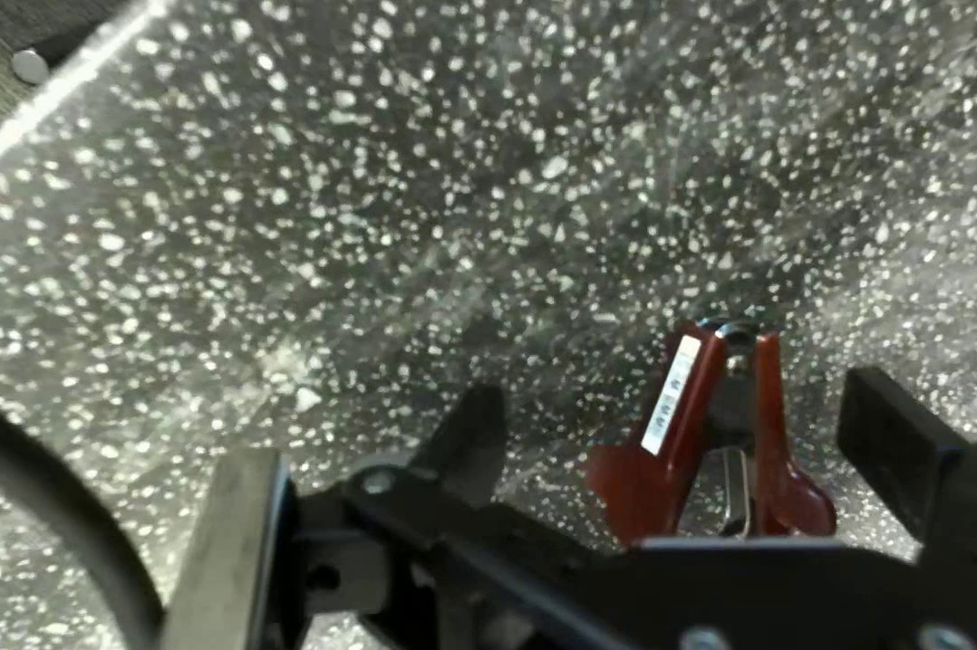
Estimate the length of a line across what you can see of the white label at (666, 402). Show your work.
True size ≈ 2.7 cm
Edges: (648, 450), (692, 337)
Size in the image = sqrt((692 - 648)^2 + (450 - 337)^2) = 121 px
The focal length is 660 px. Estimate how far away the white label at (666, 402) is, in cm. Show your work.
Distance from the camera = focal length * true size / size in the image = 660 * 2.7 / 121 = 14.7 cm
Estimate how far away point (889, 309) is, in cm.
17.1
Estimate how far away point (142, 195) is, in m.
0.111
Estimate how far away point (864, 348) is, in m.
0.176
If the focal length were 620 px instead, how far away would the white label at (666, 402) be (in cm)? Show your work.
Distance from the camera = focal length * true size / size in the image = 620 * 2.7 / 121 = 13.8 cm
